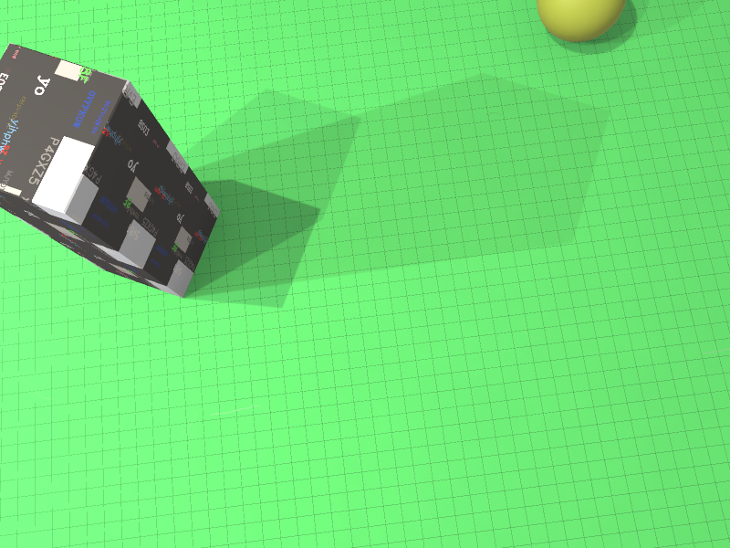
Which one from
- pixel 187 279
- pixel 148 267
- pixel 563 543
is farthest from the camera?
pixel 187 279

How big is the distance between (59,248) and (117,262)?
0.387ft

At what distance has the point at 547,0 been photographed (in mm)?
519

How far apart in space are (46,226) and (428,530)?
325 millimetres

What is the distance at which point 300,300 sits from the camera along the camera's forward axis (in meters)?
0.51

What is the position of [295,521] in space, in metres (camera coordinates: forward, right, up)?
(0.469, -0.050, -0.178)

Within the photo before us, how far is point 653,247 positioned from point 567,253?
68 millimetres

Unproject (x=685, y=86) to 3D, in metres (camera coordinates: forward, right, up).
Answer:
(0.546, 0.269, 0.157)

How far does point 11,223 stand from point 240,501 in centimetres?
29.0

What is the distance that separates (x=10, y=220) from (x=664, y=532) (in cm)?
55.4

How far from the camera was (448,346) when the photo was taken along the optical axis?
497 millimetres

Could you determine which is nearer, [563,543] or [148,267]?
[148,267]

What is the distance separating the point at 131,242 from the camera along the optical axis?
395 mm

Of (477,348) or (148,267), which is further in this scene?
(477,348)

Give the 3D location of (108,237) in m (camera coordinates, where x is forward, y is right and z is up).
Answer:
(0.365, -0.144, 0.020)

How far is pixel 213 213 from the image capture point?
1.686 ft

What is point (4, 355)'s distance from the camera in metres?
0.50

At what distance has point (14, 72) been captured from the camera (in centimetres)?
33.6

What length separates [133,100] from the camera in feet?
1.13

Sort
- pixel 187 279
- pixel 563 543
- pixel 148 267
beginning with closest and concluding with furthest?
pixel 148 267 → pixel 563 543 → pixel 187 279

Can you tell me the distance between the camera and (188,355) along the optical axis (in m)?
0.50

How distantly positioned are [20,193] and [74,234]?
59 mm

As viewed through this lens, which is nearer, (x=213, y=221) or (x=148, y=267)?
(x=148, y=267)
